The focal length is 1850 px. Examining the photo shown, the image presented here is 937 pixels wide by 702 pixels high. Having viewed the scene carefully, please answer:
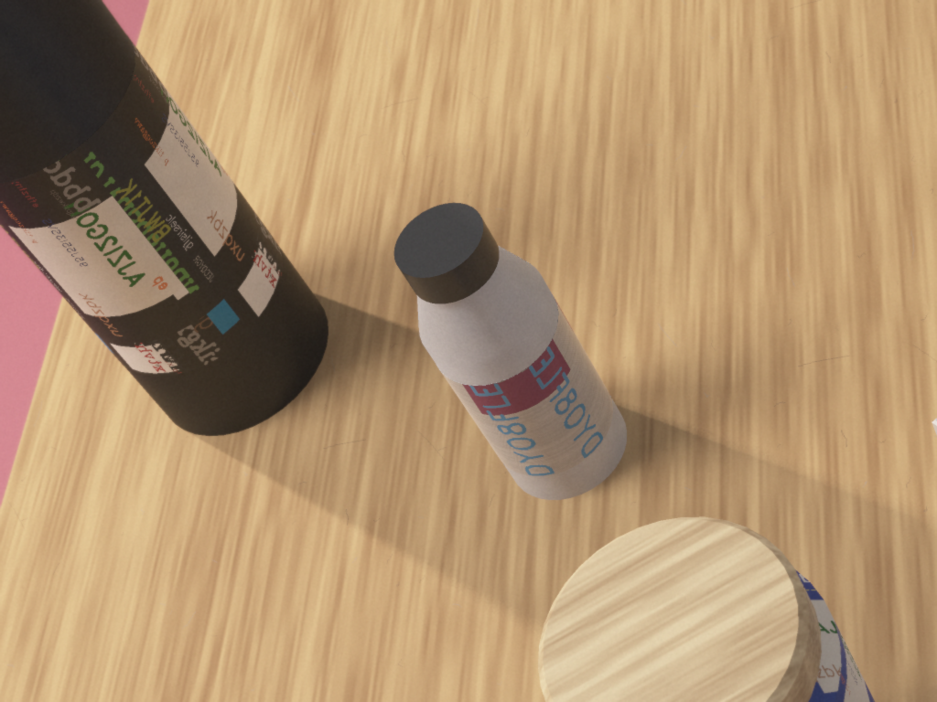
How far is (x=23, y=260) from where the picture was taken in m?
2.241

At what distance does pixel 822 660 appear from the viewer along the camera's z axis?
43.2 centimetres

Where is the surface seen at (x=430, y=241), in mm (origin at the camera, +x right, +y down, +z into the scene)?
(-12, -34, 571)

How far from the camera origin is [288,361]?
71.0 centimetres

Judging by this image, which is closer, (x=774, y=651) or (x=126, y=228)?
(x=774, y=651)

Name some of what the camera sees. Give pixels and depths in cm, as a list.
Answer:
- bottle (510, 355): 58.0 cm

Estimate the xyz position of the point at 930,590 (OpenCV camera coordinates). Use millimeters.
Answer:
(140, 73, 560)

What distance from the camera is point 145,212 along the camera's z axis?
0.640 m

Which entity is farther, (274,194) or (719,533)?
(274,194)

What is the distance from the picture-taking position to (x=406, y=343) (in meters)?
0.713

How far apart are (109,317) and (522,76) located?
21.7cm

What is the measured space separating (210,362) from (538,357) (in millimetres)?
157

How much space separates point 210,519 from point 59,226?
13.1 centimetres

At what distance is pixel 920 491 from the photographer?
22.94 inches

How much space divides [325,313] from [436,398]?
3.01 inches

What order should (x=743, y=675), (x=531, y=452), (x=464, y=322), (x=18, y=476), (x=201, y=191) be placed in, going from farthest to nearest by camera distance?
1. (x=18, y=476)
2. (x=201, y=191)
3. (x=531, y=452)
4. (x=464, y=322)
5. (x=743, y=675)

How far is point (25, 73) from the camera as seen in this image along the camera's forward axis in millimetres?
589

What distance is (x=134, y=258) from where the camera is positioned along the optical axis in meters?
0.648
